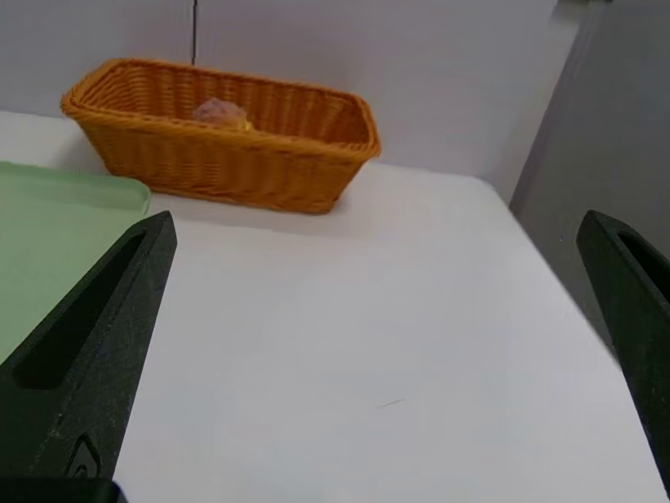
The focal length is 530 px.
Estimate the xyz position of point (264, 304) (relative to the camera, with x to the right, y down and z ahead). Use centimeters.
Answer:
(-5.4, 4.1, 40.9)

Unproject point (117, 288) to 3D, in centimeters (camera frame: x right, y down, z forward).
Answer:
(-3.7, 0.6, 9.1)

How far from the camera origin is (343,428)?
0.32m

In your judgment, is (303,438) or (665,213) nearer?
(303,438)

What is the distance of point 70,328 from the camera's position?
83 millimetres

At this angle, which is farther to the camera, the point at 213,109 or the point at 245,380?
the point at 213,109

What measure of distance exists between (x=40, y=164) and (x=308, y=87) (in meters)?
0.30

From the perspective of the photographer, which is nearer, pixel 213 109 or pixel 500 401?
pixel 500 401

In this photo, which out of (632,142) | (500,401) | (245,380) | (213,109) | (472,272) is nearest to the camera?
(245,380)

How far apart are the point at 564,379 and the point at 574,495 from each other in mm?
105

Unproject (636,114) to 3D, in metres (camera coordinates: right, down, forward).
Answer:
(0.524, -0.238, 0.919)

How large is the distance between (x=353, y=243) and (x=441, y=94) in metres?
0.26

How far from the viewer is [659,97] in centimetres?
90.1

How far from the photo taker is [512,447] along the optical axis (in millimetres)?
336

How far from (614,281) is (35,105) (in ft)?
2.27

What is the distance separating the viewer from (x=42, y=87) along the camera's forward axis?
0.62 m

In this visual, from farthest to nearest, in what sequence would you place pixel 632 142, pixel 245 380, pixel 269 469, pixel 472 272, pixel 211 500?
pixel 632 142 → pixel 472 272 → pixel 245 380 → pixel 269 469 → pixel 211 500

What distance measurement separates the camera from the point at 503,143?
69.9 cm

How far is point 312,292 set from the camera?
0.43 meters

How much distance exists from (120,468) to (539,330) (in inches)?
13.31

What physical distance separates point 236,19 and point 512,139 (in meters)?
0.38

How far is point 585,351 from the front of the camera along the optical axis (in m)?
0.44

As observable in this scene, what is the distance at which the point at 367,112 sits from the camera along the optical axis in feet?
1.93
